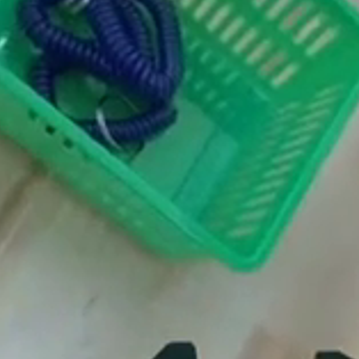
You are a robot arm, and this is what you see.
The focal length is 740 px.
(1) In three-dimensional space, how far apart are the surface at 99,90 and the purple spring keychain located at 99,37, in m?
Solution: 0.023
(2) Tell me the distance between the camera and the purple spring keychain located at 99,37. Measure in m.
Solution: 0.284
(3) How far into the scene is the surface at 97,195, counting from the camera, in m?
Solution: 0.272
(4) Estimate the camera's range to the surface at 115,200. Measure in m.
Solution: 0.262
